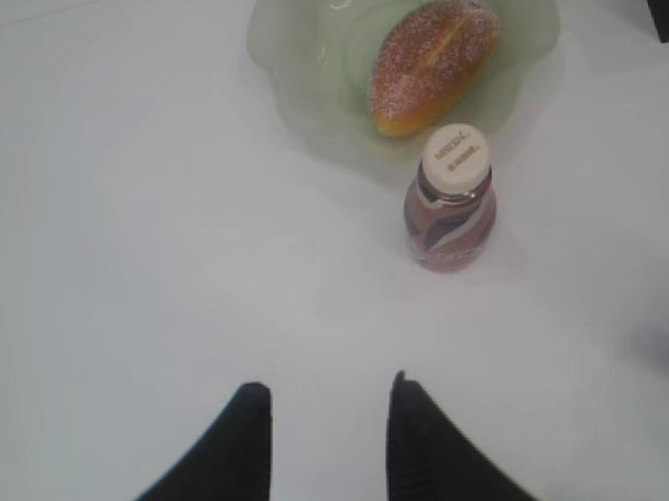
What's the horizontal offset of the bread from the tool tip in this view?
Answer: right 3.0 in
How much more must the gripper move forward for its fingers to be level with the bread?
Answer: 13.1 in
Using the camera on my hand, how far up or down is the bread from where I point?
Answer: up 2.5 in
